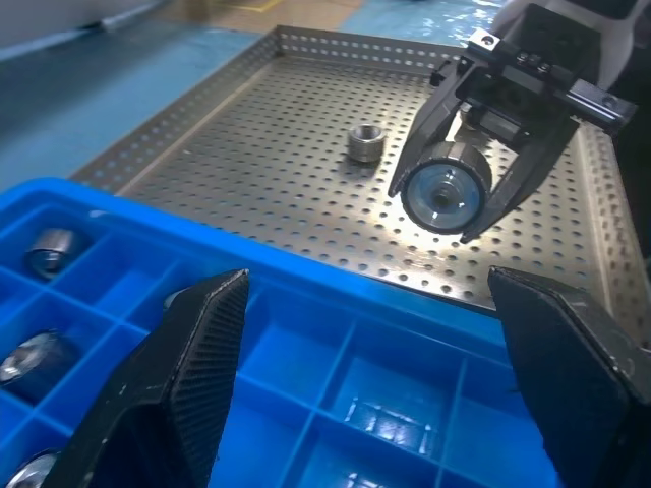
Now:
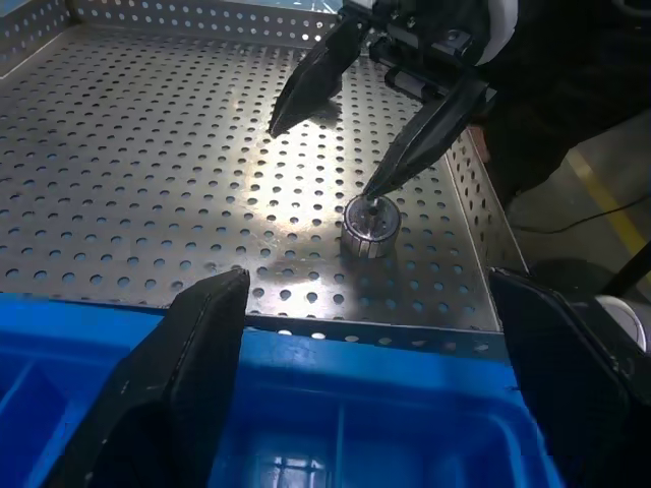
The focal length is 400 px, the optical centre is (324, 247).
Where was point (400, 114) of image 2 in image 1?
hidden
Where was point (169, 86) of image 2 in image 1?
[344, 109]
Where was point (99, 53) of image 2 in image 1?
[292, 79]
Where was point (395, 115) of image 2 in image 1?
hidden
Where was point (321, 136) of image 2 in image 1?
hidden
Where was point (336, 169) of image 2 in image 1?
hidden
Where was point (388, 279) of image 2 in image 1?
hidden
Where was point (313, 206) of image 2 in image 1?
hidden
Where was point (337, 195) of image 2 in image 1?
hidden
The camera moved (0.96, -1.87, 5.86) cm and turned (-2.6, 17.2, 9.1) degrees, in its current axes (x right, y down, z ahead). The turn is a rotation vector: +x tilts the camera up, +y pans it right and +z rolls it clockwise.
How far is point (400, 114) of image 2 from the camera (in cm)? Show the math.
Match in image 1: hidden, so can't triangulate
Depth ≈ 38.7 cm
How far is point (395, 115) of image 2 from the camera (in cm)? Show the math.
Match in image 1: hidden, so can't triangulate
Depth ≈ 38.5 cm
